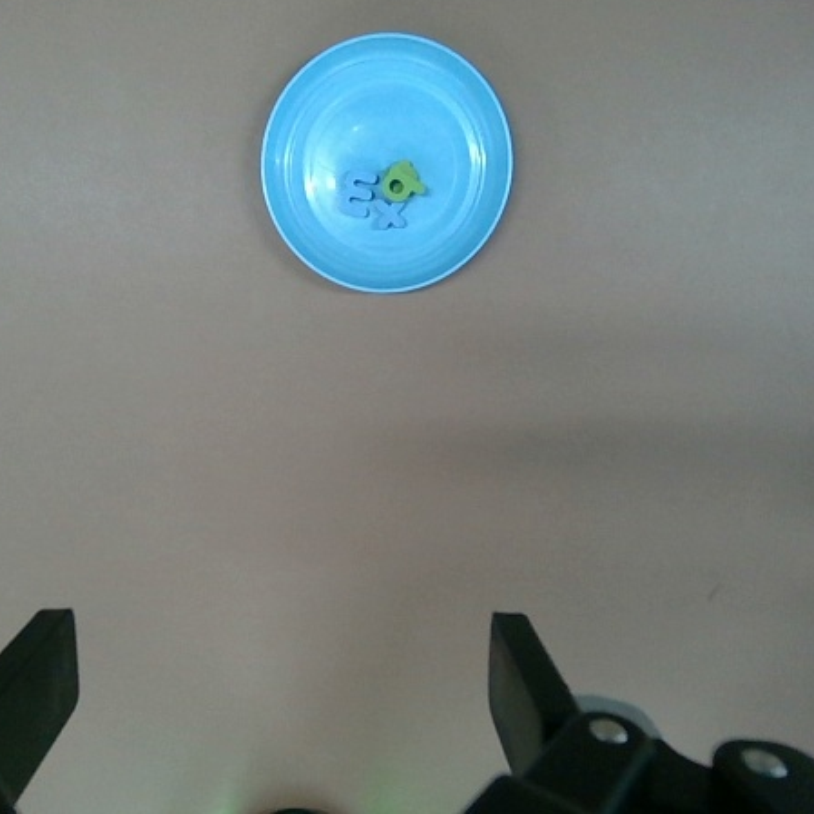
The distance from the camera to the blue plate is 563 mm.
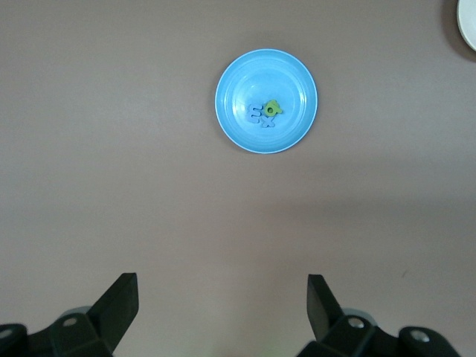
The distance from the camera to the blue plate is 569 mm.
